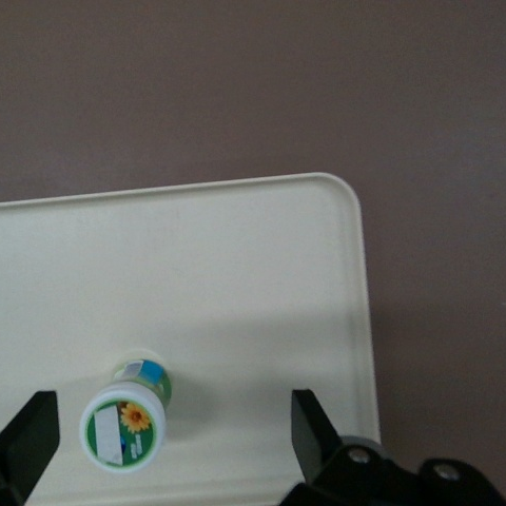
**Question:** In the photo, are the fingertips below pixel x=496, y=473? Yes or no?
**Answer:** no

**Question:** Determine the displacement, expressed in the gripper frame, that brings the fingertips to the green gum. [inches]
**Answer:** left: 1.6 inches, then down: 2.8 inches, then forward: 3.8 inches

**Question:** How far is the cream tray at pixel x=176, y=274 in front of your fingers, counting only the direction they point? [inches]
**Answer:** 7.4 inches

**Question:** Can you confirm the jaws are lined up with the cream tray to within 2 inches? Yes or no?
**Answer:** yes

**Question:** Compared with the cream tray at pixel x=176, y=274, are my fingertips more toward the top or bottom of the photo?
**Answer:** bottom

